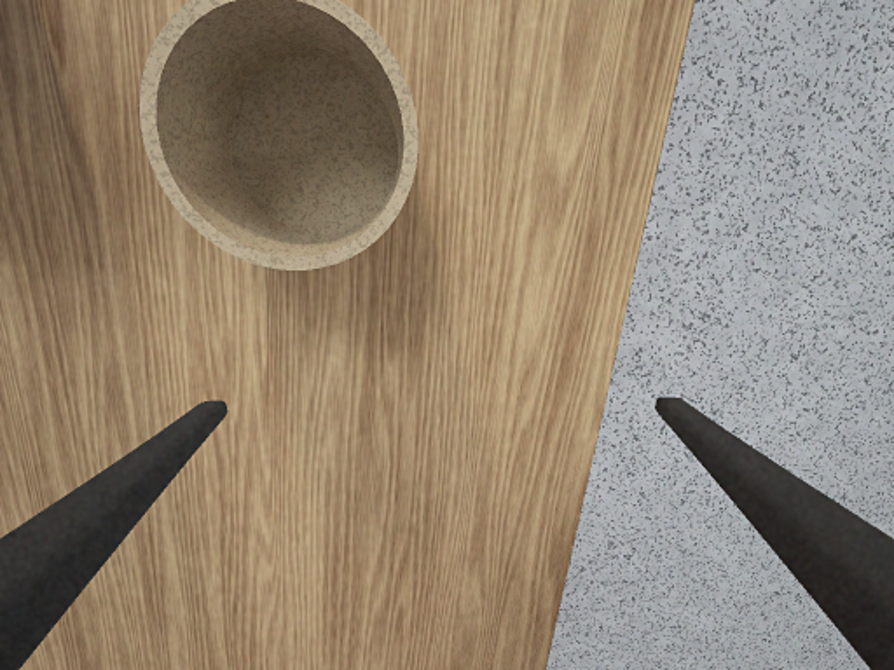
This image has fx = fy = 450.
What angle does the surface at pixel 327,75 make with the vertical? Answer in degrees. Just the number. 90
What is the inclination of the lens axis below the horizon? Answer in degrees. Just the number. 71
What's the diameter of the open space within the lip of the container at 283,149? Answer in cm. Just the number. 6.6
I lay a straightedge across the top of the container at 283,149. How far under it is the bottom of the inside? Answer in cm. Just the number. 5.2
